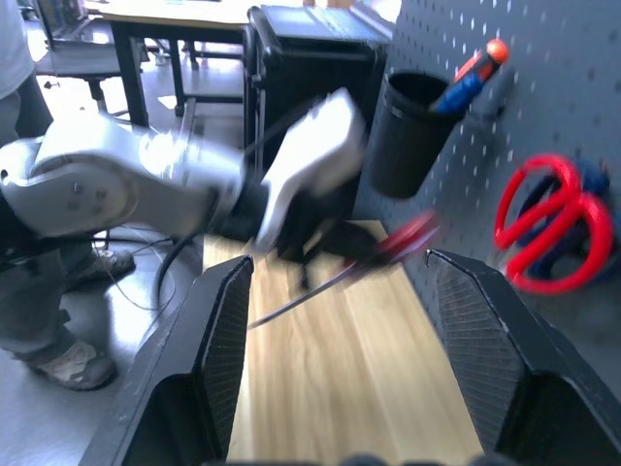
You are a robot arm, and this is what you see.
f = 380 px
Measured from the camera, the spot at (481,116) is 14.4 in away.
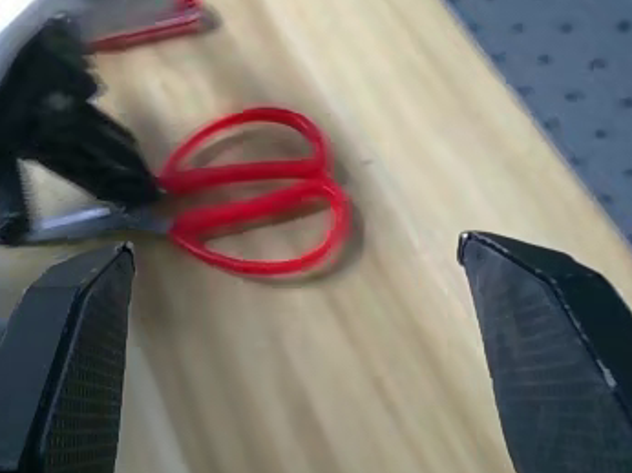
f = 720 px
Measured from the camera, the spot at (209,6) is 15.8 in away.
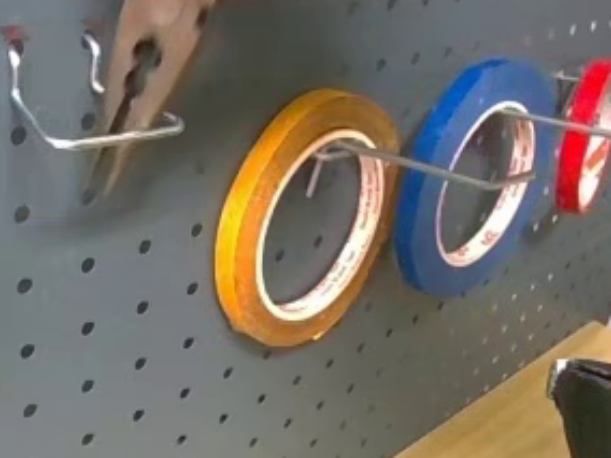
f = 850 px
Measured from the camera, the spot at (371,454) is 19.2 in away.
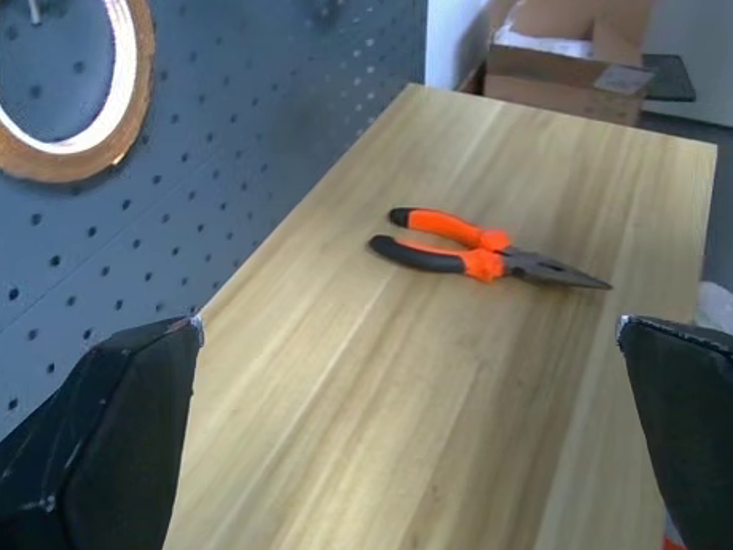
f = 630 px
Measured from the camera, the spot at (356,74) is 20.3 in away.
